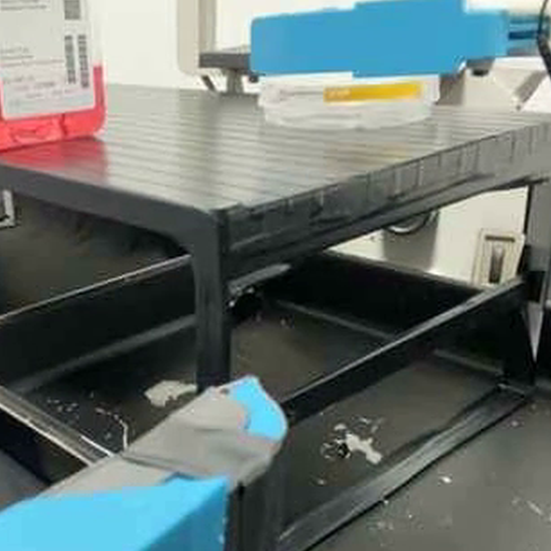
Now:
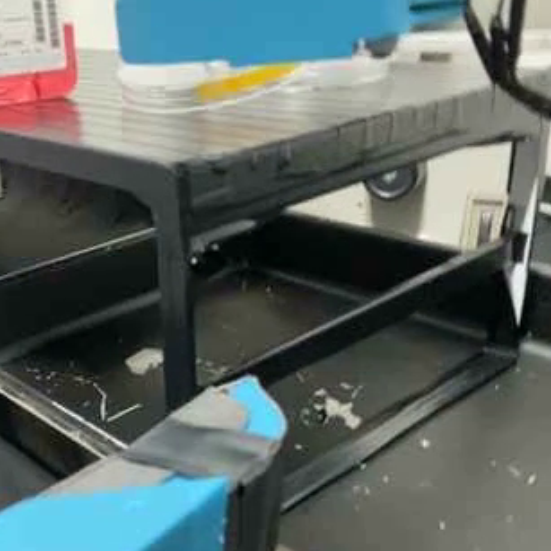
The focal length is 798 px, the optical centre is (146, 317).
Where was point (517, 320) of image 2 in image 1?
[534, 357]
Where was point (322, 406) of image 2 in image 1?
[342, 441]
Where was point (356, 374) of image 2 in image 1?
[377, 410]
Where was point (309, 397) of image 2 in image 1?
[330, 432]
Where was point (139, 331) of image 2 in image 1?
[158, 363]
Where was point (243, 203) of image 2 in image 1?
[278, 248]
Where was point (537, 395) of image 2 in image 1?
out of view
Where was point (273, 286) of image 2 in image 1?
[288, 318]
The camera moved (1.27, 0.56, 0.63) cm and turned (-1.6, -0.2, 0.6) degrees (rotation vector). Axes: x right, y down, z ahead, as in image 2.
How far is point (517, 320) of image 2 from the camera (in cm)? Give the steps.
Same point in image 1: (534, 357)
Lens distortion: too large to triangulate
Depth by eye: about 41.8 cm
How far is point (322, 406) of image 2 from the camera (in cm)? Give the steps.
Same point in image 1: (342, 441)
Lens distortion: small
Without the rotation = (342, 441) rotated by (1.6, 0.2, -0.6) degrees = (345, 416)
Parallax in x = 345 - 322 = 23 px
Pixels from centre = 345 - 146 = 199 px
Depth = (focal length * move right - pixels from centre * move ahead) / parallax = (798 * 1.27 - 199 * 0.63) / 23 = (1013.46 - 125.37) / 23 = 888.09 / 23 = 38.6 cm
